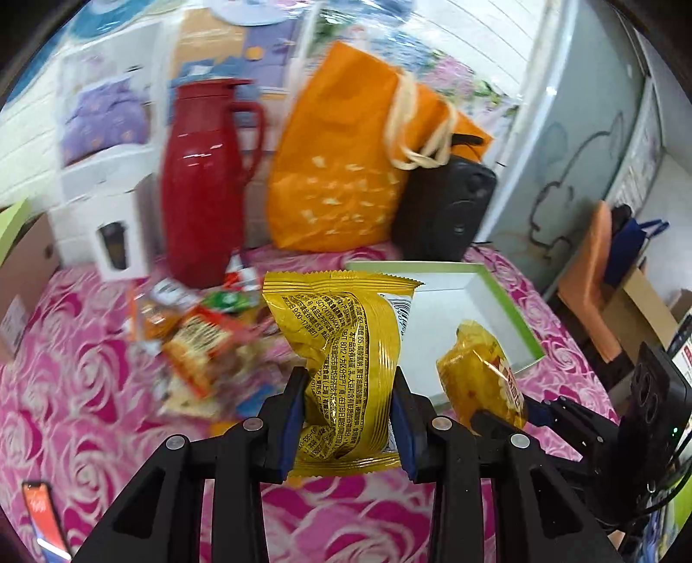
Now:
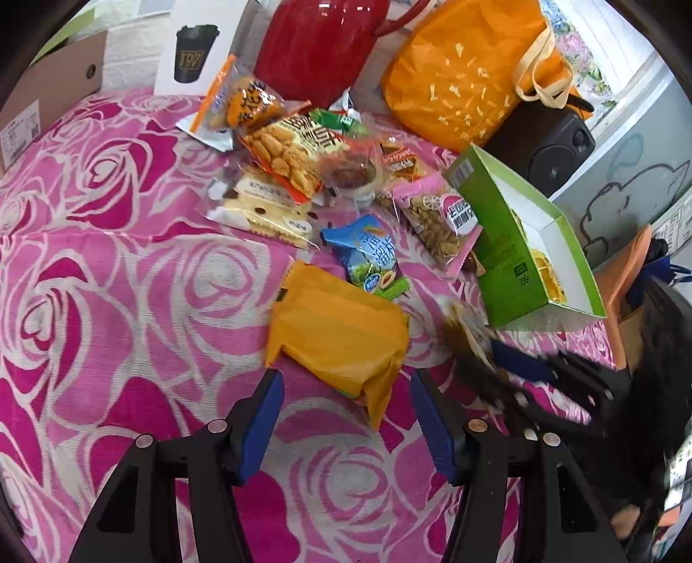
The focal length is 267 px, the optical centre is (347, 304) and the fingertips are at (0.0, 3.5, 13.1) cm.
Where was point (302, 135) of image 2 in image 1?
[194, 341]
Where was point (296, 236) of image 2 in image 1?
[209, 417]
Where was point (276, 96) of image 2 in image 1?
[174, 300]
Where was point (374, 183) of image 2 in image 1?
[246, 366]
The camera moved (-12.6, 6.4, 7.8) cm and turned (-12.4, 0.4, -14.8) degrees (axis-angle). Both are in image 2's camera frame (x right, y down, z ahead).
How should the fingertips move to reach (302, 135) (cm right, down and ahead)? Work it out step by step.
Match in image 1: (194, 341)
Lens distortion: too large to triangulate
Estimated depth ≈ 15.7 cm
Right of the camera ≈ -3.1 cm
Down from the camera ≈ -11.7 cm
From the fingertips = (right, down, depth) − fingertips = (-3.1, -11.7, 15.7) − (0.0, 3.5, 13.1) = (-3.1, -15.2, 2.6) cm
If I closed now, would that point be between the fingertips? no
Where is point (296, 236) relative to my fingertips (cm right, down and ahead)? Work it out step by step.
Match in image 1: (209, 417)
Lens distortion: too large to triangulate
Estimated depth ≈ 16.0 cm
Right of the camera = (x − centre x) × depth / focal length = (296 − 347) × 16.0 / 267 = -3.1 cm
Down from the camera = (y − centre y) × depth / focal length = (236 − 304) × 16.0 / 267 = -4.1 cm
From the fingertips = (right, down, depth) − fingertips = (-3.1, -4.1, 16.0) − (0.0, 3.5, 13.1) = (-3.1, -7.6, 2.9) cm
If I closed now, would that point be between the fingertips? no
